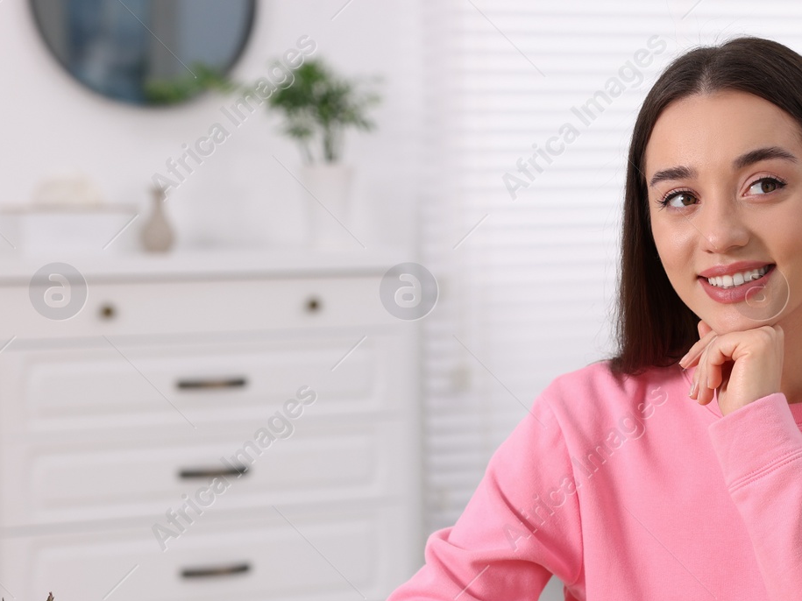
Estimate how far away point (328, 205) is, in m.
3.877
